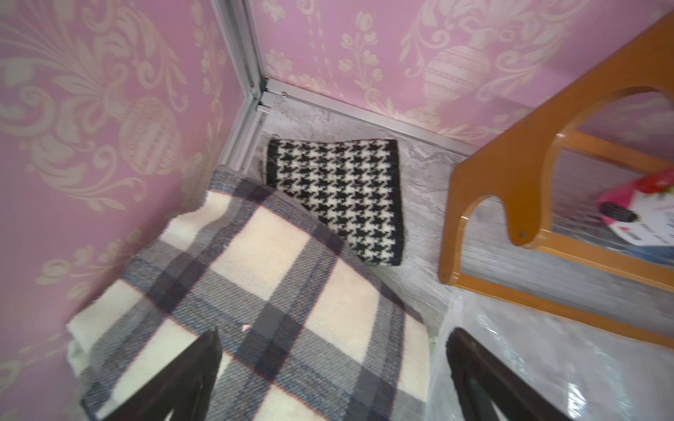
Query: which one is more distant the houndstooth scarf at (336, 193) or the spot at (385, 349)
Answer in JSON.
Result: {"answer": "houndstooth scarf at (336, 193)"}
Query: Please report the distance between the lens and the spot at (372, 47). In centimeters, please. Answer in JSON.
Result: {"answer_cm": 34.3}
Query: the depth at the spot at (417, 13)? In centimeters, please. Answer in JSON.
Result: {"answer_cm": 28.7}
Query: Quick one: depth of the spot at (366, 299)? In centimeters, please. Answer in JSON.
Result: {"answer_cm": 28.4}
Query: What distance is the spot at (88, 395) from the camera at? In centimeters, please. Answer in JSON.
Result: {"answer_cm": 21.8}
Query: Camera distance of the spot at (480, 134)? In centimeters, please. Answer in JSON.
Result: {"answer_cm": 43.3}
